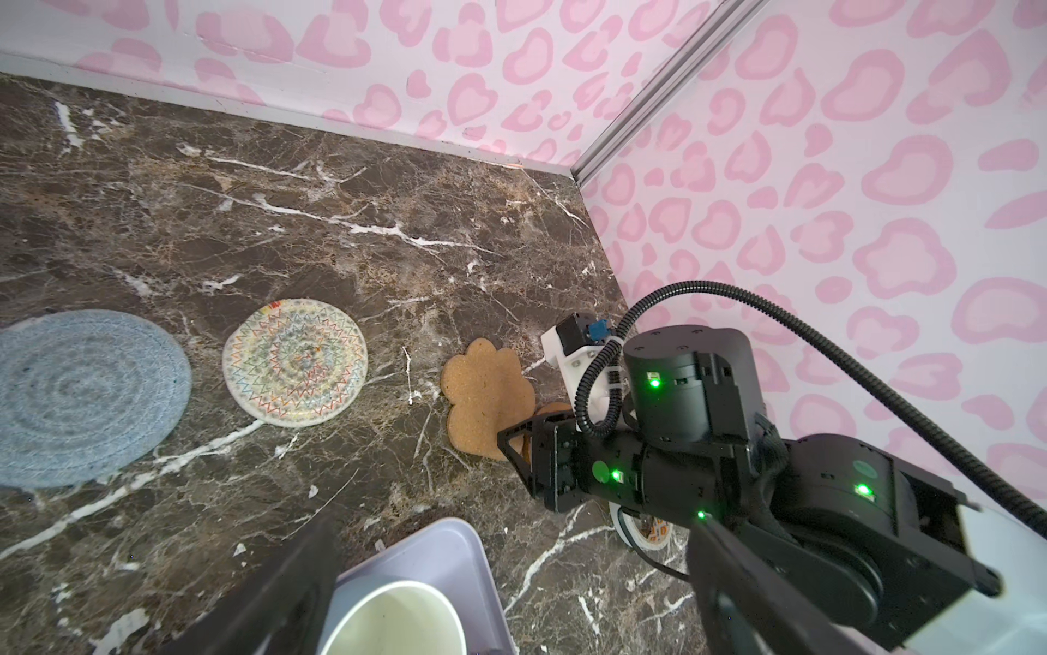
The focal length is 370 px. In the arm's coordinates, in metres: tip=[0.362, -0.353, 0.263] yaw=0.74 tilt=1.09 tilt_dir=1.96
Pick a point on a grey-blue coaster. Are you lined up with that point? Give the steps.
Grey-blue coaster: at (96, 376)
Going straight down, the gripper lands at: (318, 549)
Gap right in the image ≈ -0.158 m
Gap up in the image ≈ 0.091 m
Image right, in the arm's axes = (cos(yaw), sin(yaw)) = (cos(0.74), sin(0.74)) = (0.738, 0.674)
Image up, in the arm's axes = (-sin(yaw), cos(yaw)) = (-0.674, 0.738)
Move = gap right × image right + gap up × image up = -0.158 × (0.738, 0.674) + 0.091 × (-0.674, 0.738) = (-0.178, -0.039) m
Goal = tip + move = (0.362, -0.353) + (-0.178, -0.039) = (0.184, -0.392) m
Length of the move = √((-0.178)² + (-0.039)²) = 0.182 m
Lined up (within 0.02 m)? 0.182 ≥ 0.02, so no
